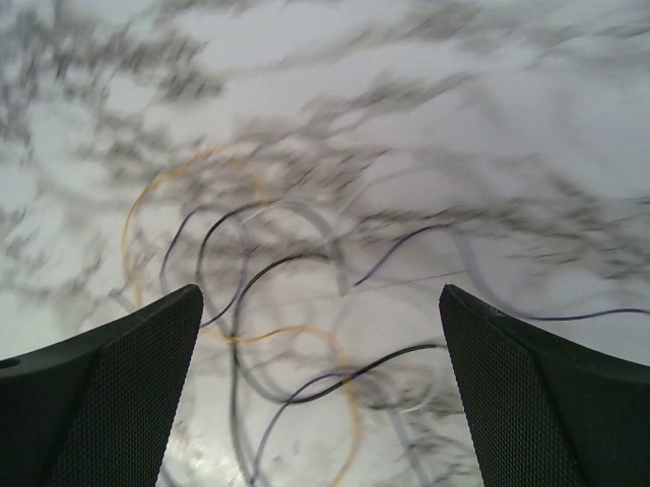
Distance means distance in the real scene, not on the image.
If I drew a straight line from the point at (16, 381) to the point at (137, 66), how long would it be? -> 37.7 cm.
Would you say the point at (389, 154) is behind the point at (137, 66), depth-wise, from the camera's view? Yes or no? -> No.
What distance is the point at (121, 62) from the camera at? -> 37.0 cm.
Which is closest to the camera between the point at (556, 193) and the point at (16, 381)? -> The point at (16, 381).
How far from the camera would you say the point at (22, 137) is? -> 38.1 cm.
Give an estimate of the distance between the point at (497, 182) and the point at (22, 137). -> 42.8 cm.
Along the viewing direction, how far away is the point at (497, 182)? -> 26.0 cm.
